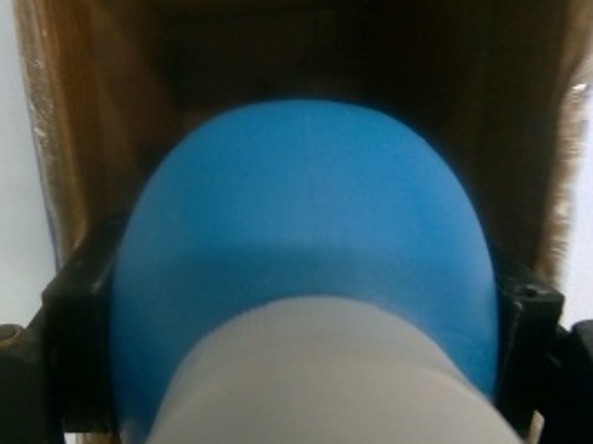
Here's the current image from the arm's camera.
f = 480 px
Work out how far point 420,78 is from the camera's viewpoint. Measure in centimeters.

The camera is 17 centimeters from point 420,78.

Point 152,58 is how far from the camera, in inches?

It's roughly 7 inches from the lens.

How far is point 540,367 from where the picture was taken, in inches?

The depth is 3 inches.

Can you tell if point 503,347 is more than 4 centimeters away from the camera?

Yes.

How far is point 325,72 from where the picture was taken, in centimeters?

Close to 24 centimeters.

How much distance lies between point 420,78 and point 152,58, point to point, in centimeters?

Around 9 centimeters, point to point.

